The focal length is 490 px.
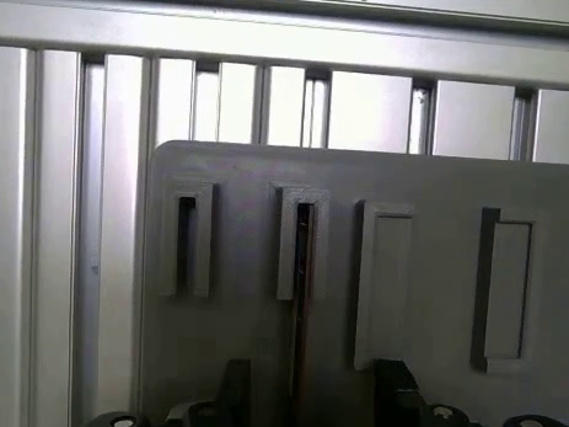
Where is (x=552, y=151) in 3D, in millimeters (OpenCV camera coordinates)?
(100, -23, 184)

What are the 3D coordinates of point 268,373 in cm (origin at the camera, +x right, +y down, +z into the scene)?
(-0.6, 5.6, 16.7)

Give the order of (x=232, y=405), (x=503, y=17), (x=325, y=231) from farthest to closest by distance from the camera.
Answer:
(x=503, y=17) → (x=325, y=231) → (x=232, y=405)

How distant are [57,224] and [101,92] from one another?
4.9 cm

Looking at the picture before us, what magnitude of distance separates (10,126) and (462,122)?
16.1cm

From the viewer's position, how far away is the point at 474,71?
18.2 centimetres

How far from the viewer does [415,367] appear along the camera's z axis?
172mm

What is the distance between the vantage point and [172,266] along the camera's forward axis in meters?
0.155

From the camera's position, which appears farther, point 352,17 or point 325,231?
point 352,17

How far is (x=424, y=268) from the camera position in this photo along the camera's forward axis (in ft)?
0.560

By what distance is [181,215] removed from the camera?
15.3 centimetres

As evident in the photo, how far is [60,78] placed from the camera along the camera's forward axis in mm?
169

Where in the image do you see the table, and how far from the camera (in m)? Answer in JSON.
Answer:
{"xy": [31, 252], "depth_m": 0.170}

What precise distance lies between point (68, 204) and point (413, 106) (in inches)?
5.11

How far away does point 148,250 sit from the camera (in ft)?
0.549

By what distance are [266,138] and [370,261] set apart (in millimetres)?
57

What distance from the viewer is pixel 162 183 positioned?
6.29 inches

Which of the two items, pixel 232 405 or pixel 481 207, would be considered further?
pixel 481 207

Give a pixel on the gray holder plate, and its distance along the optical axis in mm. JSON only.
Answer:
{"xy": [227, 183], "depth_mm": 163}
